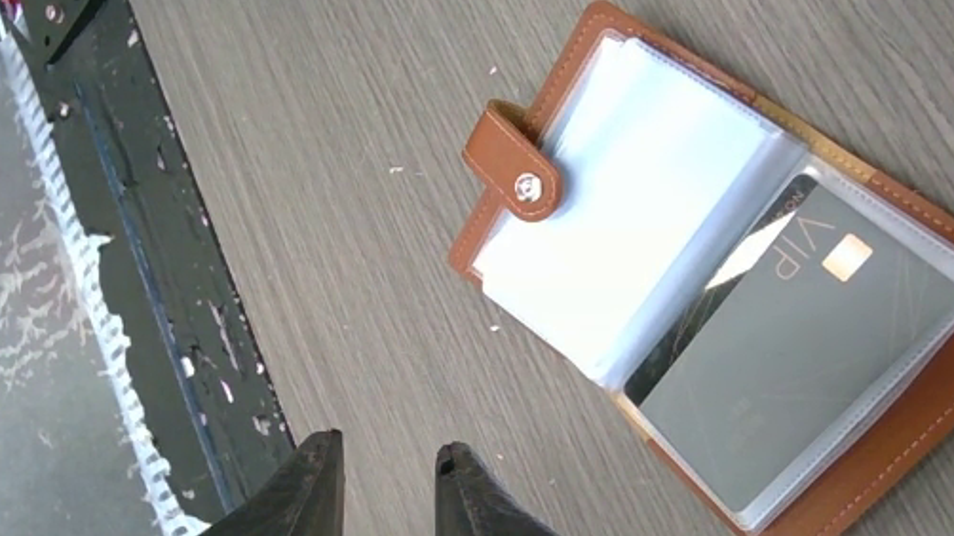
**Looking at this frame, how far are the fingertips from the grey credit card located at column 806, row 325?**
14.1 cm

